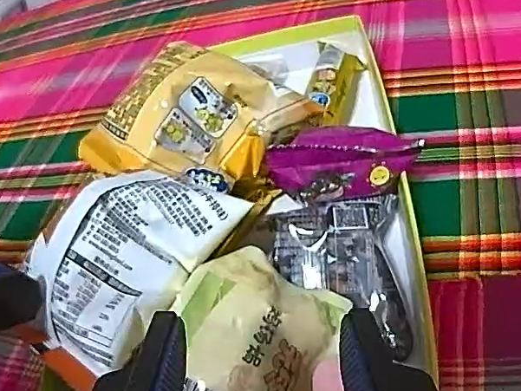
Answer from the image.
- the white packet at (123, 248) how wide
In inches, please. Round it. Number only.
= 2
- Can you tell me which is farther away, the yellow bag at (200, 119) or the white packet at (123, 248)?
= yellow bag
- How far should the jaws open to grab the purple packet at (335, 162), in inches? Round it. Number only.
= 1
- dist the yellow bag at (200, 119) to the white packet at (123, 248), in inches? Round it. Number only.
= 3
